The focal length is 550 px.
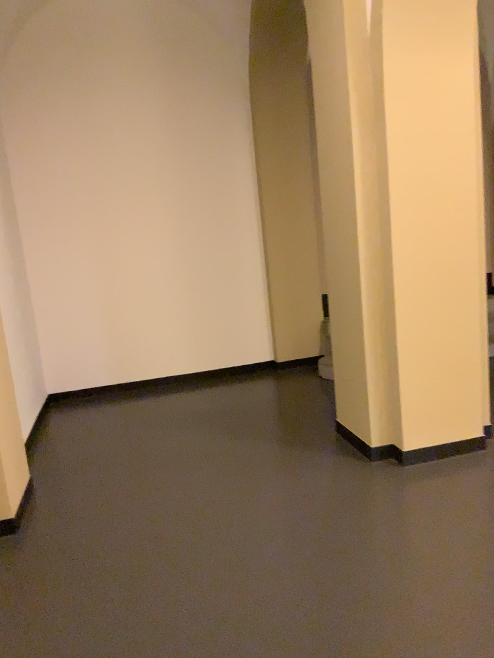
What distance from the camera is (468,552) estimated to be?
2318 mm

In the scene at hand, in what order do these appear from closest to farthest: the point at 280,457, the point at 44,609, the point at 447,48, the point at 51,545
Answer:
1. the point at 44,609
2. the point at 51,545
3. the point at 447,48
4. the point at 280,457

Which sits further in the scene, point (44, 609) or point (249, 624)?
point (44, 609)

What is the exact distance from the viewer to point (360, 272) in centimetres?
317

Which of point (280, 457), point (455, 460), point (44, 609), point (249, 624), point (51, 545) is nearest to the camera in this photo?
point (249, 624)

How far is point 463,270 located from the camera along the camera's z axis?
310cm

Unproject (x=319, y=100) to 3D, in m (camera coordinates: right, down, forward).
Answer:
(0.42, -1.27, 3.12)

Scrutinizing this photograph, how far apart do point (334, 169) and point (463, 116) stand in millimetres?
743

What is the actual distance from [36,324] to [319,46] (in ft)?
10.9

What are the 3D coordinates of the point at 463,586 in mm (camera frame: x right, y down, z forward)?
(840, 1023, 2117)

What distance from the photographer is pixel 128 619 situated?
2.12 meters

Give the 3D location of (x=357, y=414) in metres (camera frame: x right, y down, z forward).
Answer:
(0.70, 0.58, 3.43)

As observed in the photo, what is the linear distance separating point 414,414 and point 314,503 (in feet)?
2.62

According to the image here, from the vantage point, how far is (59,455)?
389 centimetres

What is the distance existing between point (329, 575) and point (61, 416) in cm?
314

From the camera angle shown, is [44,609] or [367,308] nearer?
[44,609]

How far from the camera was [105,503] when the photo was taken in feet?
10.2

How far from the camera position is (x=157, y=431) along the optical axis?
418 cm

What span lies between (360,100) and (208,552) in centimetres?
246

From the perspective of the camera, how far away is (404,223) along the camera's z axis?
3.00 meters

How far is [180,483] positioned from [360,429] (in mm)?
1159

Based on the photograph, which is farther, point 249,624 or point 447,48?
point 447,48

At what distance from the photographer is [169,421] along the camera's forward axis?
4.38m
